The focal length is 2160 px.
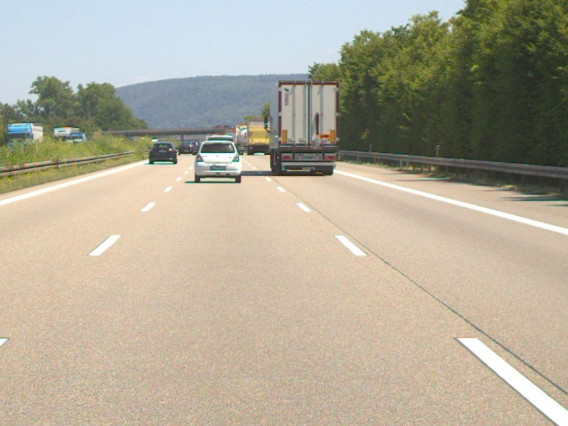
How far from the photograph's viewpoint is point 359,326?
691 inches

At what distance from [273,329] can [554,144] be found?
57826 mm

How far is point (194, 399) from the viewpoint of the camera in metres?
12.7

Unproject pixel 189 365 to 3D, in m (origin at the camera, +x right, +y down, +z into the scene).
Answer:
(-0.64, 1.02, 14.47)

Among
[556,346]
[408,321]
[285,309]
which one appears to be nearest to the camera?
[556,346]

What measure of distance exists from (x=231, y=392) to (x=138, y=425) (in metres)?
1.59

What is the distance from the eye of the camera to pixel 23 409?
12.1 meters

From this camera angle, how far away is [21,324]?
17.6 metres

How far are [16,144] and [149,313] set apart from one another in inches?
2317

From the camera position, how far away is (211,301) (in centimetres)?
2007

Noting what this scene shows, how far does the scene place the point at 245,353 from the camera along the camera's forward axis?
1524cm

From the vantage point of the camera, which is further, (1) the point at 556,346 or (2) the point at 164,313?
(2) the point at 164,313

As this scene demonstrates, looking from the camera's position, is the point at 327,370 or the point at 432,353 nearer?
the point at 327,370

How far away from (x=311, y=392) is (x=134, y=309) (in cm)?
653

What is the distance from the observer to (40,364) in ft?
47.5

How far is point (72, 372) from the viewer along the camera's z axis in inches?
550

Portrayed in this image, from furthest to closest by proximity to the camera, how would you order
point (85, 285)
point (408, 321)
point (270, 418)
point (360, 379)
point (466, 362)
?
point (85, 285) → point (408, 321) → point (466, 362) → point (360, 379) → point (270, 418)

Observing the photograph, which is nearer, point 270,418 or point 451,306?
point 270,418

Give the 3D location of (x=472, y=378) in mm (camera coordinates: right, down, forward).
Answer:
(1197, 1044, 13764)

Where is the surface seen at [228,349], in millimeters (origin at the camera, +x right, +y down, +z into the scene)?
(-401, 979, 15614)

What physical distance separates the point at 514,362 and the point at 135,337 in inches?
125

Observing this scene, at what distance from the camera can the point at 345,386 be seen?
13.2 meters

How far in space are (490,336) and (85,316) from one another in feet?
11.9
